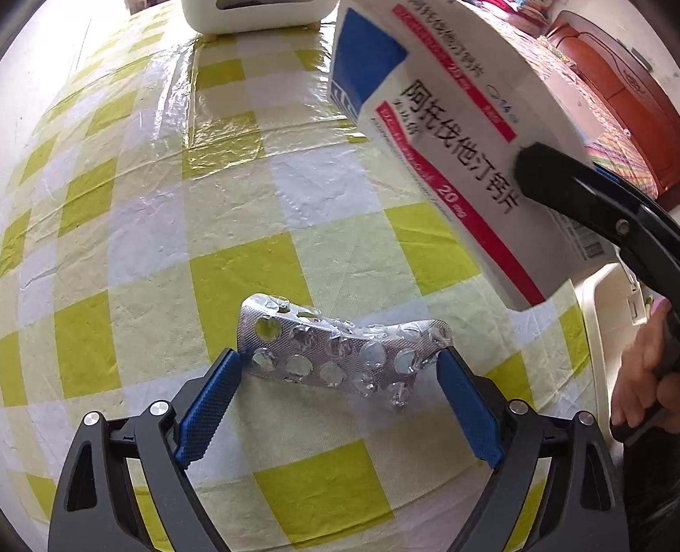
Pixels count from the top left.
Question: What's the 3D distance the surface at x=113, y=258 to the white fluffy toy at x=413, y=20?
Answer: Not visible.

Question: Find a crumpled silver foil blister strip and give the pixel.
Answer: x=343, y=360

Question: Straight-line distance, the surface at x=381, y=254 to the surface at x=252, y=139?
Answer: 11.6 centimeters.

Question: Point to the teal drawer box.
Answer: Teal drawer box not visible.

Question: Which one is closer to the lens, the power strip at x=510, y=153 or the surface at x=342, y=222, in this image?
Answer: Power strip not visible.

